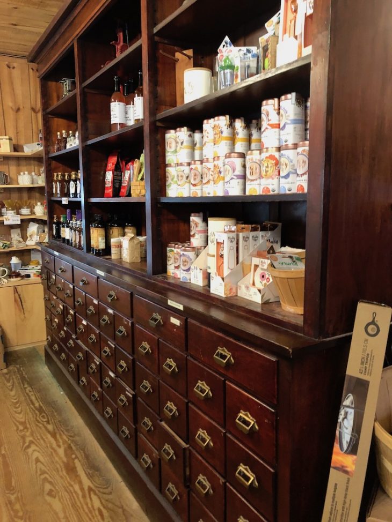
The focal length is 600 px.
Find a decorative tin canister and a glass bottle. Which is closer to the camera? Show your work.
Decorative tin canister: pixel (234, 173), depth ≈ 179.7 cm
Glass bottle: pixel (117, 107), depth ≈ 251.7 cm
Depths: 179.7 < 251.7
Closer: decorative tin canister
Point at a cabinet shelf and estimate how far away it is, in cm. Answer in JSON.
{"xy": [243, 94], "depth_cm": 177.4}
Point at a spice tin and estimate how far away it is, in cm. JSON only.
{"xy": [291, 119], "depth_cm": 161.9}
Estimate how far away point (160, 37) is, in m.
2.100
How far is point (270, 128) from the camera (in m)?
1.670
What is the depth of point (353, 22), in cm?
142.6
